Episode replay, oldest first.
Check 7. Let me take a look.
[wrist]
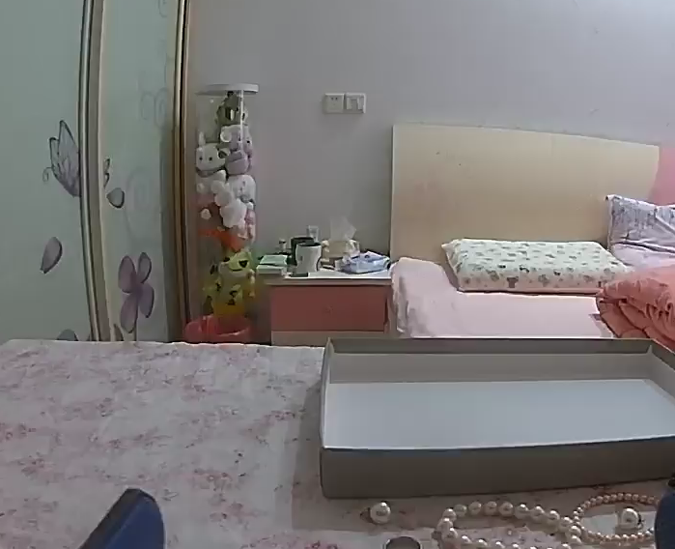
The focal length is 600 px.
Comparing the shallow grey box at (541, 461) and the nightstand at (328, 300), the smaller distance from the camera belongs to the shallow grey box.
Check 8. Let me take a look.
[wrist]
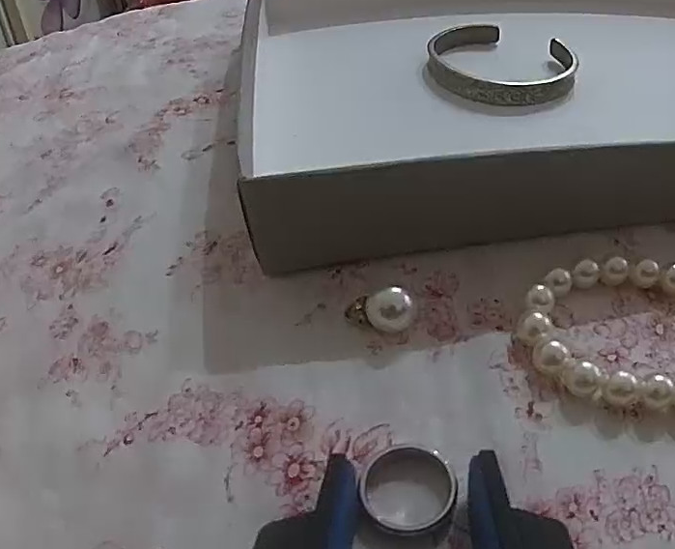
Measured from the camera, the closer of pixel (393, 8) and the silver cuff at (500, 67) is the silver cuff at (500, 67).
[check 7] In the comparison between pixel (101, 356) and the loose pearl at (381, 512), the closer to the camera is the loose pearl at (381, 512).
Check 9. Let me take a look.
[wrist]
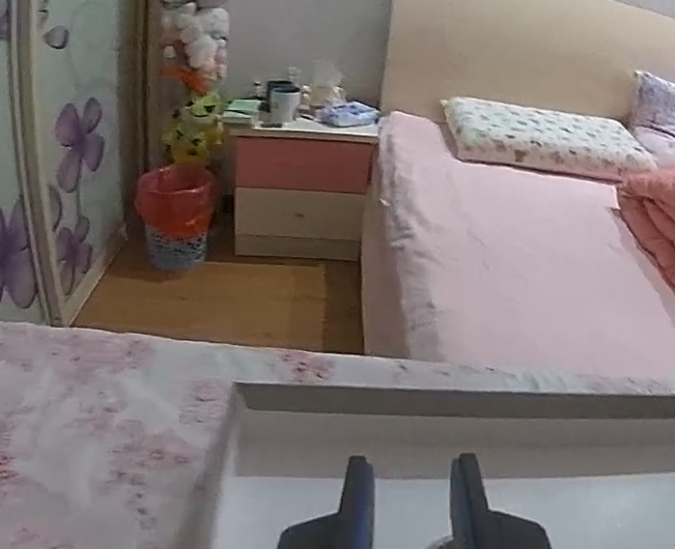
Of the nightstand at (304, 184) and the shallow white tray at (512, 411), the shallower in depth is the shallow white tray.
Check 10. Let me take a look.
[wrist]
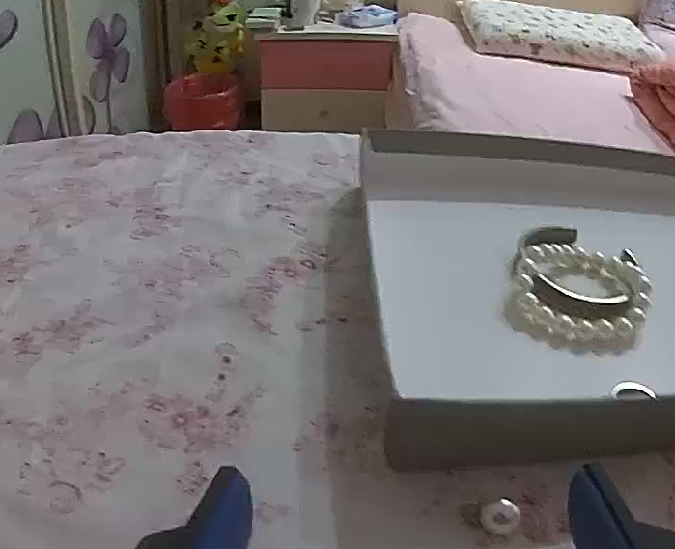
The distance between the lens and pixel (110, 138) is 0.4 m.
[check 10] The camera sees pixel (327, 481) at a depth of 0.2 m.
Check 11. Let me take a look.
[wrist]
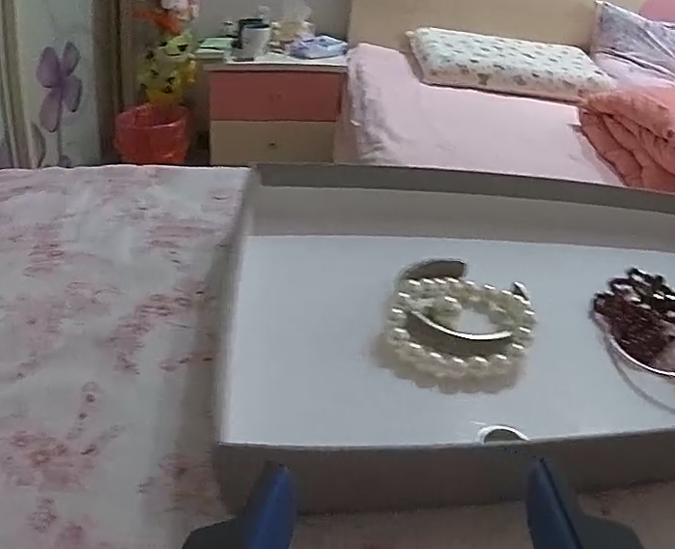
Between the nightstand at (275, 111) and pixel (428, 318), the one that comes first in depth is pixel (428, 318).
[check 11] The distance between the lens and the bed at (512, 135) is 1.4 m.
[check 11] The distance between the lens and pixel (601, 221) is 0.4 m.
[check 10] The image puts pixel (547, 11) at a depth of 1.9 m.
